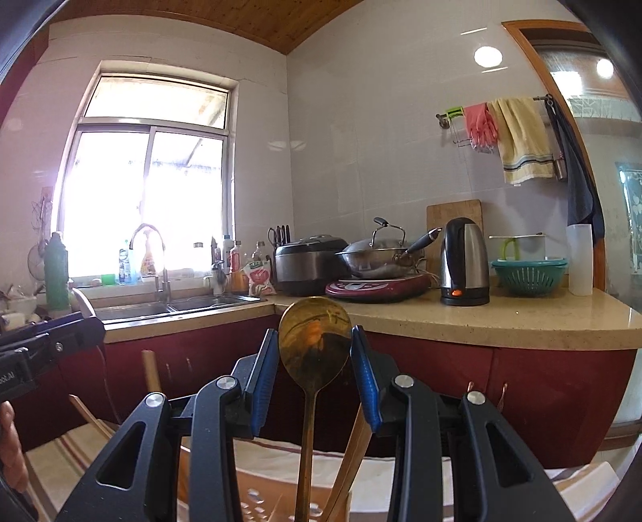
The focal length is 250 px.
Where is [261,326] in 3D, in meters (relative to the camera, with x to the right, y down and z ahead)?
(-0.181, 0.179, 0.833)

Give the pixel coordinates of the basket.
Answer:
[257,498]

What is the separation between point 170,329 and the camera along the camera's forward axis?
0.61 meters

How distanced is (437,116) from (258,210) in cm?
116.6

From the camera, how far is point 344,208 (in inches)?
52.92

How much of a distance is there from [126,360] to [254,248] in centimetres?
85.9

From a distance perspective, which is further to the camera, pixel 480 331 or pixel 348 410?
pixel 348 410

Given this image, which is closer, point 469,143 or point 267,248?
point 469,143

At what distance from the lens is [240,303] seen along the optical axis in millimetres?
894

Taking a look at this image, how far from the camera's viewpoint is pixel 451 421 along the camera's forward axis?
59 mm

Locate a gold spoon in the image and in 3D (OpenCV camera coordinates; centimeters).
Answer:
[315,341], at (0.1, 3.2, 11.4)

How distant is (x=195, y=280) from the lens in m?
1.21

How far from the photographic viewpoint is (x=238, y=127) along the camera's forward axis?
1381 millimetres

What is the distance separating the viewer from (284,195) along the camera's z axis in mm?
1639

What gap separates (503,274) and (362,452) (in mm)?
699

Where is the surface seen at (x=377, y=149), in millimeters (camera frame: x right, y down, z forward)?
(336, -653, 1133)

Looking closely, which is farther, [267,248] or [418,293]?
[267,248]

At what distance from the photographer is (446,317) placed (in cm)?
47.2

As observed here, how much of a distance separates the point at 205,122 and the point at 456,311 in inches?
70.74
